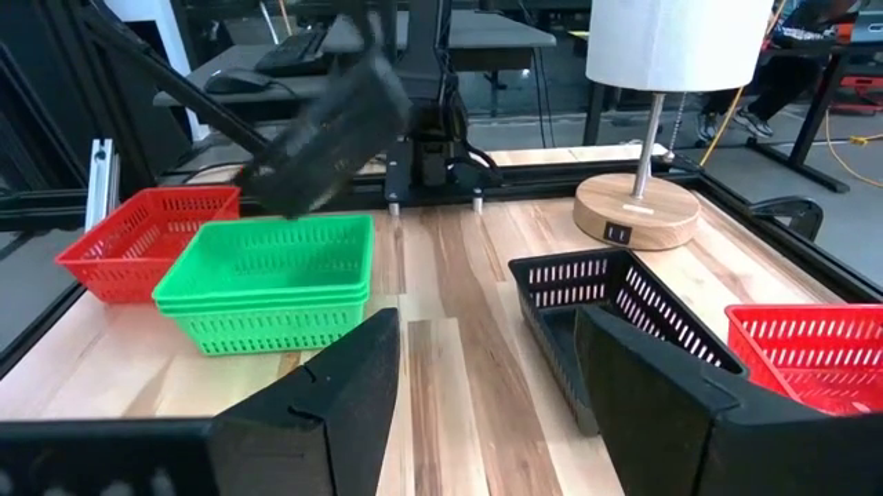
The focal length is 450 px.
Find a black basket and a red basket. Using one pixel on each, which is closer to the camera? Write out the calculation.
Black basket: pixel (566, 281), depth ≈ 39.5 cm
Red basket: pixel (157, 214), depth ≈ 50.1 cm
Depths: 39.5 < 50.1
Closer: black basket
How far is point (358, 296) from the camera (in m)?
0.325
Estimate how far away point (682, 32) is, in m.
0.373
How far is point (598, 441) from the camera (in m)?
0.294
